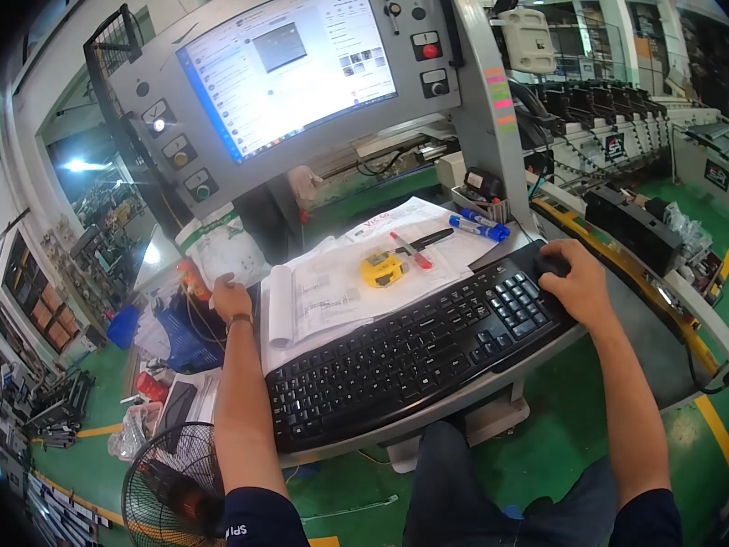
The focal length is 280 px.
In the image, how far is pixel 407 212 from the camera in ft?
2.15

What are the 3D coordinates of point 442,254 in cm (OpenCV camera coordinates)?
(13.6, -3.4, 48.0)

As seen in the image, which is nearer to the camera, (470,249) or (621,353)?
(621,353)

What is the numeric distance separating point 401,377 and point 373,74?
1.685 ft

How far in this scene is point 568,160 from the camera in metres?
1.70

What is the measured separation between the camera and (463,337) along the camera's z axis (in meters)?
0.35

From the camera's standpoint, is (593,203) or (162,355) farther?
(162,355)

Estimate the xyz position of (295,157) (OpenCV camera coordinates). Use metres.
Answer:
(-0.137, -0.226, 0.505)

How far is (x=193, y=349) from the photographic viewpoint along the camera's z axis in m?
0.91

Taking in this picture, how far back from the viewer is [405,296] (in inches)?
17.06

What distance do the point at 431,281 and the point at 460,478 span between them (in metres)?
0.47

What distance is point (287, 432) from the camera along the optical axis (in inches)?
13.36

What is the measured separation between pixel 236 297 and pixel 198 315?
409 mm

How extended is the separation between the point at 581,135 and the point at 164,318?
9.543ft

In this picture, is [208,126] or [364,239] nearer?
[208,126]

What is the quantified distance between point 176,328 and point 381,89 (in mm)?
970

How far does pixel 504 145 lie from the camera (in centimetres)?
46.3

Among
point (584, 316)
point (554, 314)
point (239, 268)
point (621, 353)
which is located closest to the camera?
point (621, 353)

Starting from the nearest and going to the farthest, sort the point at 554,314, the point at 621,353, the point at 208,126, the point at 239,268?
1. the point at 621,353
2. the point at 554,314
3. the point at 208,126
4. the point at 239,268

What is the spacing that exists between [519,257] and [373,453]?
1.26 metres

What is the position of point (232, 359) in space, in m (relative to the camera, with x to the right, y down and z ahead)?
(-0.221, 0.142, 0.416)

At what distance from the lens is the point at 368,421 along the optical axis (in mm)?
322

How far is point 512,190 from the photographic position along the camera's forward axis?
51.0cm
